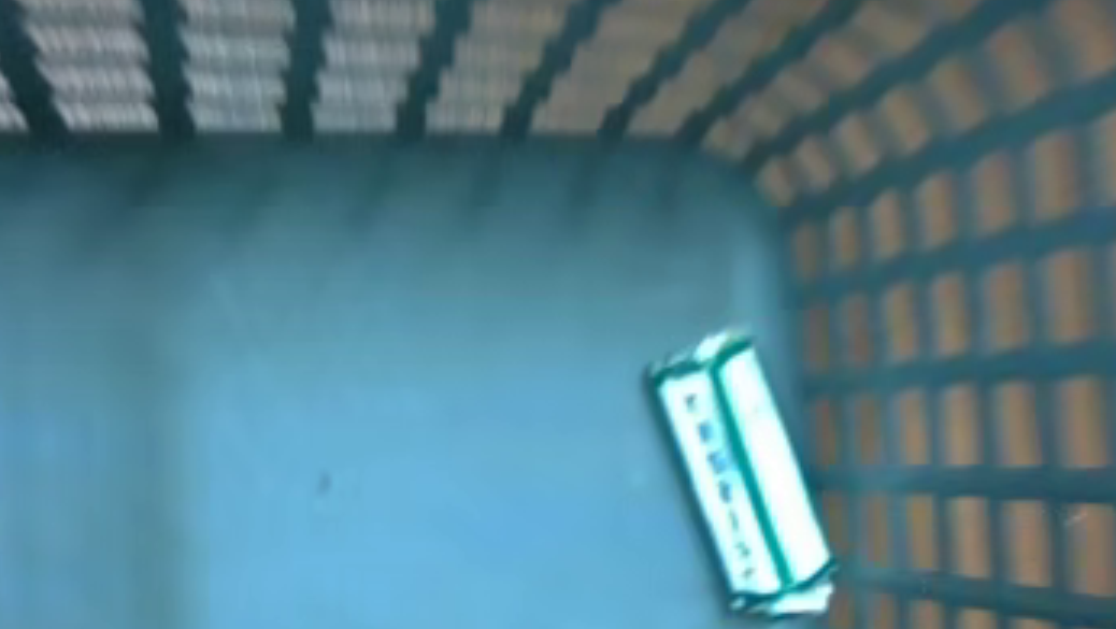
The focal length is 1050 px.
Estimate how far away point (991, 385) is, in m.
0.310
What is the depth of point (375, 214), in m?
0.351
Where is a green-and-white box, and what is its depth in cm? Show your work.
Position in the image: (711, 391)
Edges: (695, 345), (795, 614)
Apparent size = sqrt((795 - 695)^2 + (614 - 345)^2) = 287 px
Real size ≈ 10.1 cm
Distance from the camera = focal length * real size / apparent size = 1050 * 10.1 / 287 = 37.0 cm
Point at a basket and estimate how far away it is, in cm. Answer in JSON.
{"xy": [211, 137], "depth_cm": 32.2}
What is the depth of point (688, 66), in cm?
31.7
